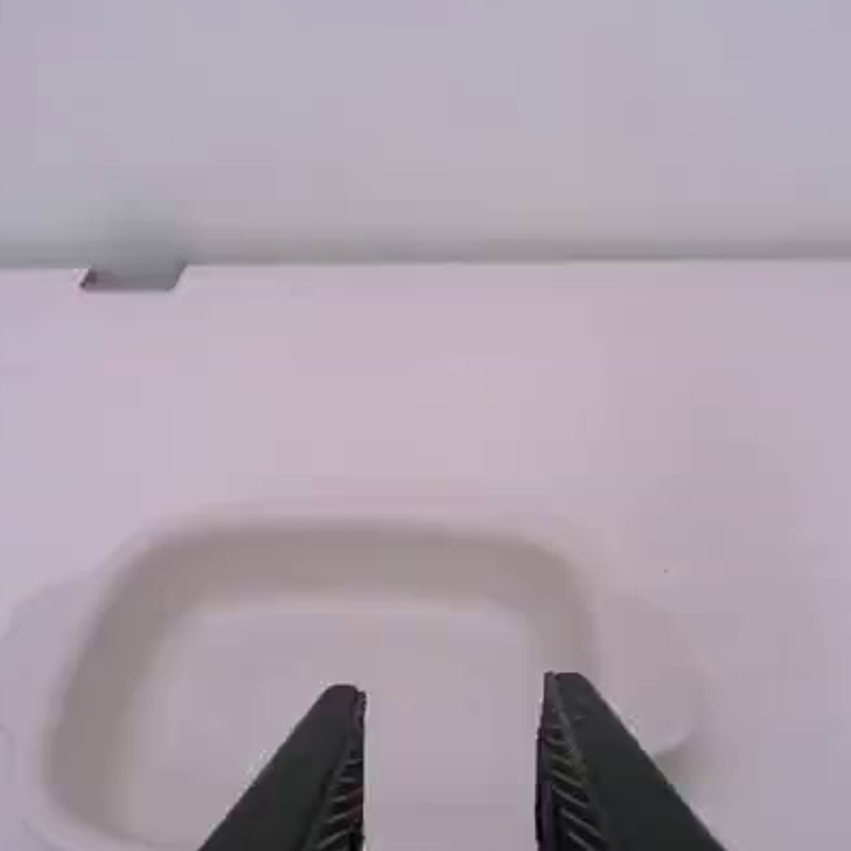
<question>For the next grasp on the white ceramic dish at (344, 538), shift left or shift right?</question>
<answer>Left.</answer>
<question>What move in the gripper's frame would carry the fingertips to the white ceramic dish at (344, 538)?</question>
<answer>Left 4.5 centimetres, down 12.1 centimetres and forward 21.5 centimetres.</answer>
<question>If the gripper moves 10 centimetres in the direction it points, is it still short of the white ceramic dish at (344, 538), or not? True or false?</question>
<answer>True.</answer>
